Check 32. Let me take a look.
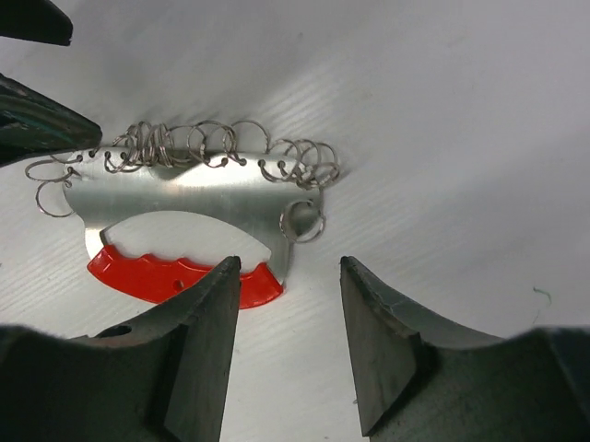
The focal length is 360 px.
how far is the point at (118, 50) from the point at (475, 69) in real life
About 17.9cm, straight-line.

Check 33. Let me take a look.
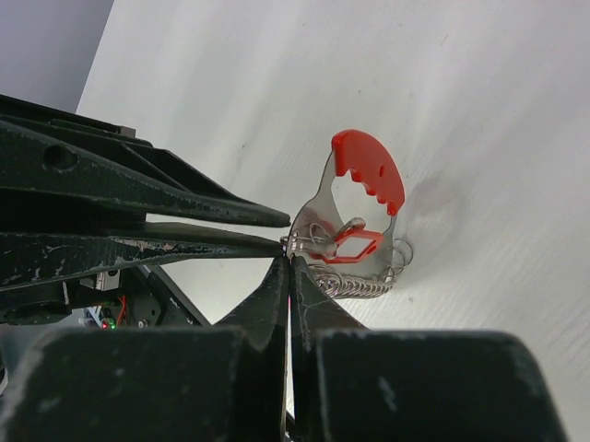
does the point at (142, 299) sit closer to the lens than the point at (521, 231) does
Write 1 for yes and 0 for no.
0

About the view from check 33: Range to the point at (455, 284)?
24.8cm from the camera.

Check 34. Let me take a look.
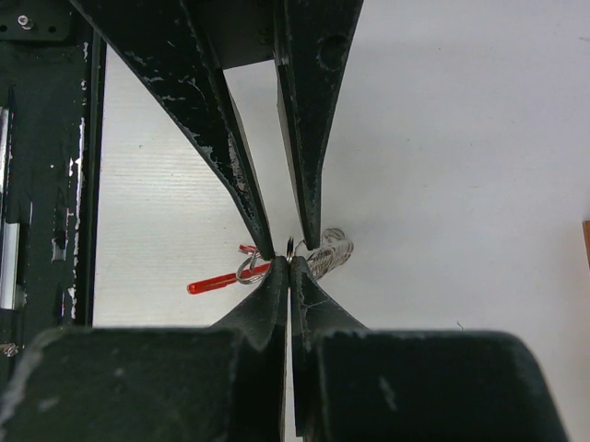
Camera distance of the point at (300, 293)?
Looks like 10.1cm.

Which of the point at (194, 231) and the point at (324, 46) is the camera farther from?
The farther one is the point at (194, 231).

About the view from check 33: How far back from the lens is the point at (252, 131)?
I'd estimate 35.6cm.

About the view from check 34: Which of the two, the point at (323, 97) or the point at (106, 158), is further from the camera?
I'd go with the point at (106, 158).

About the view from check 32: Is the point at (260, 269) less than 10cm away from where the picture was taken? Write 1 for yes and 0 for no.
0

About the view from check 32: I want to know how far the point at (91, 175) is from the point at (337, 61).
~15.1cm

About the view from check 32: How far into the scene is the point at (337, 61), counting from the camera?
Depth: 16.9cm.

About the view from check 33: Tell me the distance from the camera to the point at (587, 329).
Roughly 20.8cm.

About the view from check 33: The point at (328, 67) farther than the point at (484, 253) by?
About 7.3cm.

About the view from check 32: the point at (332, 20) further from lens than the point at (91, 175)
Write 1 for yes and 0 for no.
0

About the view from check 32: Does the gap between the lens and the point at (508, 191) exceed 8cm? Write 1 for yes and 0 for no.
1

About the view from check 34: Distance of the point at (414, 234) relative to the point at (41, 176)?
About 31.9cm, straight-line.

